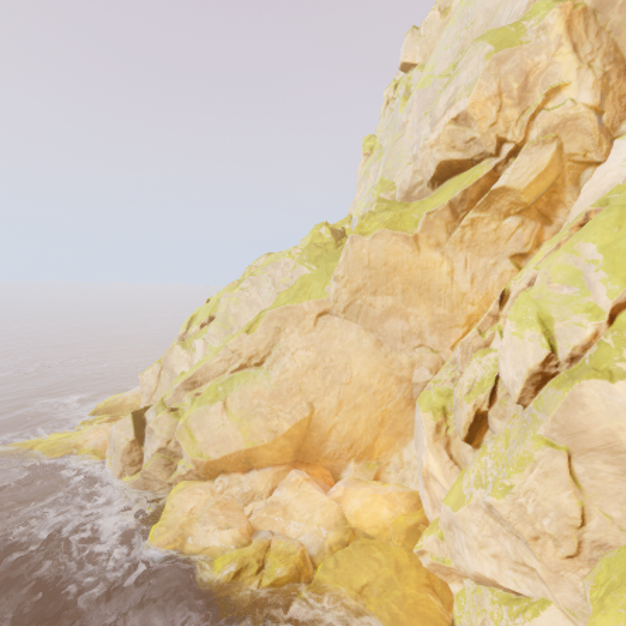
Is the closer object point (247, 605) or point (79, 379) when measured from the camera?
point (247, 605)

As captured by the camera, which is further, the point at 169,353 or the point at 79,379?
the point at 79,379

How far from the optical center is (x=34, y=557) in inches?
711

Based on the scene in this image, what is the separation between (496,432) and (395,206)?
924 cm

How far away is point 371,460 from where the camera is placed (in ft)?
62.0

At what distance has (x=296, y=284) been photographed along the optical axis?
771 inches

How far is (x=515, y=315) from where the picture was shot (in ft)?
40.2

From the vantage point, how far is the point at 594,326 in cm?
1017

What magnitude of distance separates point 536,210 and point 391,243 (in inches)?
185

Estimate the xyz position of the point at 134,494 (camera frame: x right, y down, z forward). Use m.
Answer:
(-9.08, 9.30, 22.68)

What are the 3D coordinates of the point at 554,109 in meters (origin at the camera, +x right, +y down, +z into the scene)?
(7.13, -5.93, 13.54)

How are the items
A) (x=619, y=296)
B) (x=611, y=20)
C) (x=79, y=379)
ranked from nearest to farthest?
1. (x=619, y=296)
2. (x=611, y=20)
3. (x=79, y=379)

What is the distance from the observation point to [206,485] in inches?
762

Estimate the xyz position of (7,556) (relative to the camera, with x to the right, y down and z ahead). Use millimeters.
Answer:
(-12447, 9976, 18141)

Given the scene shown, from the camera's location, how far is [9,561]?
58.3 feet

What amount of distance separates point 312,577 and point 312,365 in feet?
25.6

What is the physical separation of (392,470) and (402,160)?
12.8 metres

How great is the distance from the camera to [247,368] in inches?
785

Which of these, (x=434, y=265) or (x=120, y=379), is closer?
(x=434, y=265)

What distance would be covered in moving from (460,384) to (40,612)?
16153 millimetres

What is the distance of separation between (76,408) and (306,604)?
32959 millimetres

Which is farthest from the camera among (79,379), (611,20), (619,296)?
(79,379)

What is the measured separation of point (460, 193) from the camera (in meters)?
14.9
